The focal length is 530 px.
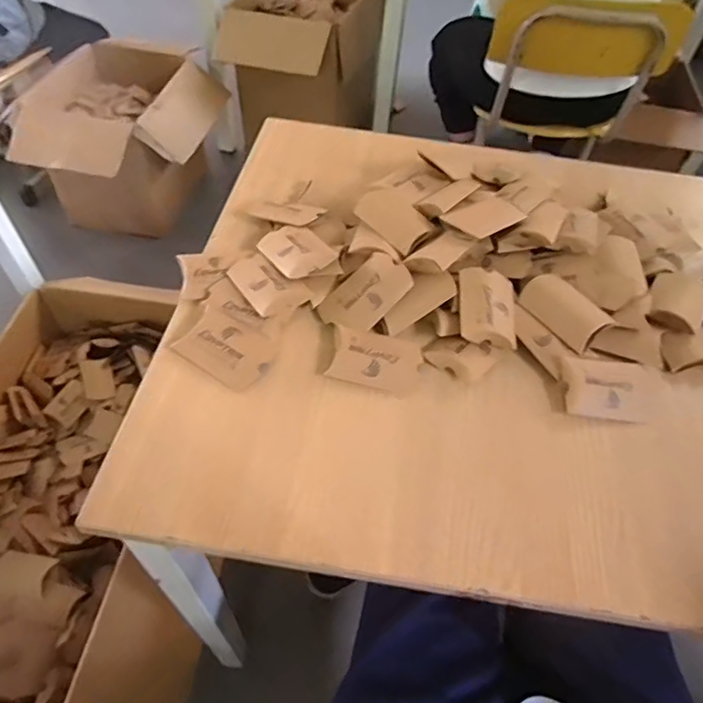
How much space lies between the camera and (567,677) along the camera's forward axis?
0.52m

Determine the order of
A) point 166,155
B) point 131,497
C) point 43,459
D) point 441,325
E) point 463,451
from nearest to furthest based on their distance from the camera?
point 131,497 → point 463,451 → point 441,325 → point 43,459 → point 166,155

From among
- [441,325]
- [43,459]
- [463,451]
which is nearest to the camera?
[463,451]

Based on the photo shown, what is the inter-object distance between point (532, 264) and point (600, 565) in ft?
1.01

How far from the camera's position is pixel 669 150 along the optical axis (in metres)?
1.55

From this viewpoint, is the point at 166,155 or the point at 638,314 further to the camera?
the point at 166,155

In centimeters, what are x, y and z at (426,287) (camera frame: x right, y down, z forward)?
(7.5, -6.4, 53.2)

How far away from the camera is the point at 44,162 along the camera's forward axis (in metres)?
1.40

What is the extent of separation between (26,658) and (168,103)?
1316mm

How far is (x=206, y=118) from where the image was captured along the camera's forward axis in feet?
5.11

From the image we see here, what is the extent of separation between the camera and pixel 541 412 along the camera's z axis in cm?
48.8

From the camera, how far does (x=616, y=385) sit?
49.3cm

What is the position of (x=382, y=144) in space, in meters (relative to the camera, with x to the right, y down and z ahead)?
(0.042, -0.283, 0.729)

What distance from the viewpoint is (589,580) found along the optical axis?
1.315ft

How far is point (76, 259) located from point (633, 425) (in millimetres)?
1634

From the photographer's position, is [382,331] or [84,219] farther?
[84,219]

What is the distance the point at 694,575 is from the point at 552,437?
14.2cm

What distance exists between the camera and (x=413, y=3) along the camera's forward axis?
6.943ft

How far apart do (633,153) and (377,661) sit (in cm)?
154.9

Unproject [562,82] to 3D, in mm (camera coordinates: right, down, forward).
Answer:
(480, -610, 1213)

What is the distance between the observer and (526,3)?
1.06m

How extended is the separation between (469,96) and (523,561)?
1438 millimetres

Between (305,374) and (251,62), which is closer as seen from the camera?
(305,374)
